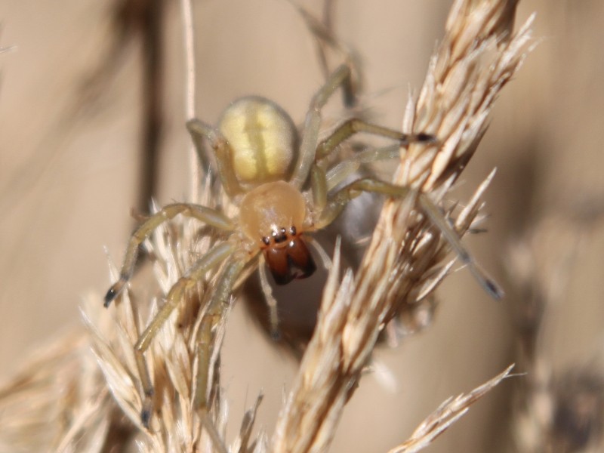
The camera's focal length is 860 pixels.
### Set the gripper width for the spider at (264,203): how wide is it? Use inches.
0.8

### Please report the distance between the lens and the spider at (264,203). Use inches.
2.0

